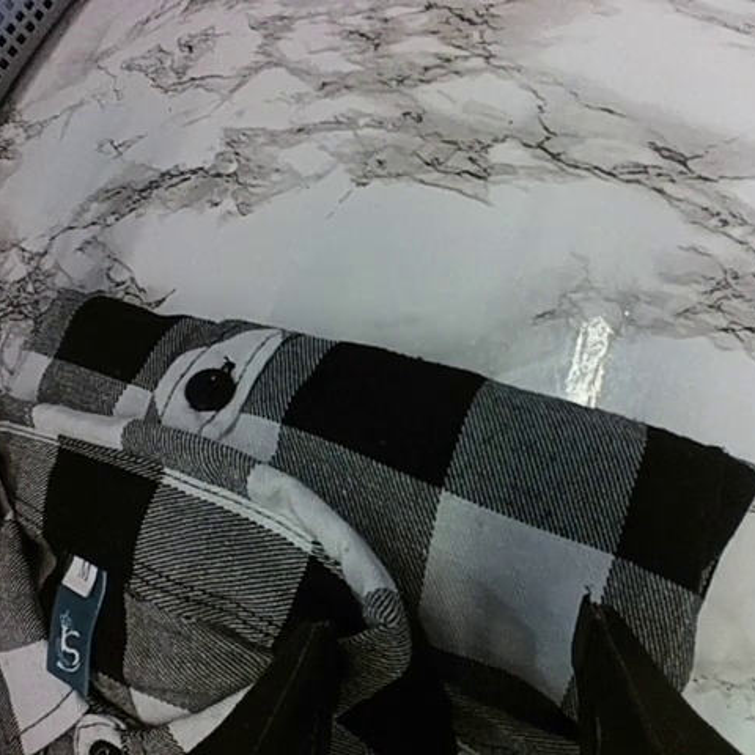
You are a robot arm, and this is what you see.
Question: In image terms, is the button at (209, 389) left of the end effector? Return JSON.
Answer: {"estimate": true}

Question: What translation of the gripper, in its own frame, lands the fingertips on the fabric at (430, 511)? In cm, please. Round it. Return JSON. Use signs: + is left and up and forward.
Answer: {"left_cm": 0, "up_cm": 1, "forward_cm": 3}

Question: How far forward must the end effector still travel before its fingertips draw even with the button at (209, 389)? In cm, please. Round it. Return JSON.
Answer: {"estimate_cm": 5}

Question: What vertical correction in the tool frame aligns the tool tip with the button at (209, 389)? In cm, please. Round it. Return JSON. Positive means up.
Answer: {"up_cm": 3}

